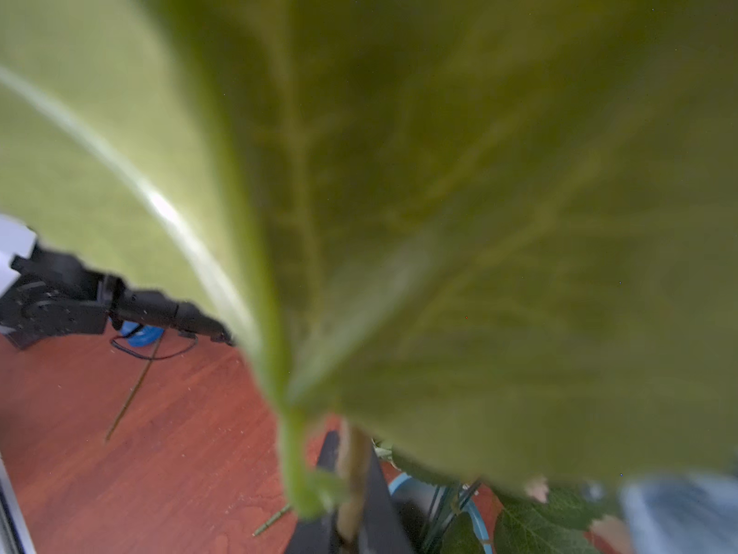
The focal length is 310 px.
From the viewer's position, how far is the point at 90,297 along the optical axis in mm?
270

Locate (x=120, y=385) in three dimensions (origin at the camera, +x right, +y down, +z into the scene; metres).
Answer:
(-0.365, 0.149, 0.434)

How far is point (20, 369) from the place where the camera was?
0.424 m

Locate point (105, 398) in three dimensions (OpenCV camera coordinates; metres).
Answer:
(-0.374, 0.162, 0.418)

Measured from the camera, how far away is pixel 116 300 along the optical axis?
0.941 feet

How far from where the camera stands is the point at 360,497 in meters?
0.067

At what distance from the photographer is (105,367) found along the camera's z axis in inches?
17.65

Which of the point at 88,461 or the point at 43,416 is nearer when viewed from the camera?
the point at 88,461

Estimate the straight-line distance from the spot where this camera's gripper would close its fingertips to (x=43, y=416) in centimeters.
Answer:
53.5

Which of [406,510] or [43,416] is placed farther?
[43,416]

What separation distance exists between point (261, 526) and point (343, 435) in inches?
14.60

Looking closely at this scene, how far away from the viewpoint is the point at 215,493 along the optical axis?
367mm

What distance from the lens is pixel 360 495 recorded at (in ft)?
0.224

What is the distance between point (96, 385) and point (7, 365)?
0.468ft

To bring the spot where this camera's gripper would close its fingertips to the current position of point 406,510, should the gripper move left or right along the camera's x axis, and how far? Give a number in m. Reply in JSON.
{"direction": "right", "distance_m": 0.036}

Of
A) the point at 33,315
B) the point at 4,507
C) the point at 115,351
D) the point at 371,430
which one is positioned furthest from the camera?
the point at 115,351

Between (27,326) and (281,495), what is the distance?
0.310 m

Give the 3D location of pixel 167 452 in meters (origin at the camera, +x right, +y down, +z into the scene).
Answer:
(-0.261, 0.212, 0.388)

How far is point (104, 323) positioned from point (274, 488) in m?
0.264

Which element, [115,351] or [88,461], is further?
[115,351]

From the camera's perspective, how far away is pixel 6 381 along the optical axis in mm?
410

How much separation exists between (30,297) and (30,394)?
288mm

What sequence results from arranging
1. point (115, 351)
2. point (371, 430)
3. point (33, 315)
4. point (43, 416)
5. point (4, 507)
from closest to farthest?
point (371, 430)
point (33, 315)
point (4, 507)
point (43, 416)
point (115, 351)

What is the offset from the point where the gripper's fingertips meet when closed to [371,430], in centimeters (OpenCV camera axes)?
(0.8, -0.5, 0.1)

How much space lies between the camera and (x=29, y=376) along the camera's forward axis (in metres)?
0.420

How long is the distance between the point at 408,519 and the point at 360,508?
0.222 metres
